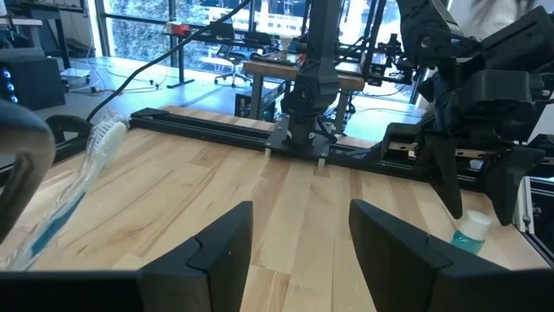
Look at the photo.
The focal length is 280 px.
When packing items in order from the camera's right side to its left side, would the gripper be packed after the cap at <476, 221>? yes
If I widen the canvas only on the side opposite where the cap at <476, 221> lies relative to the gripper, do I extend the right or left edge? left
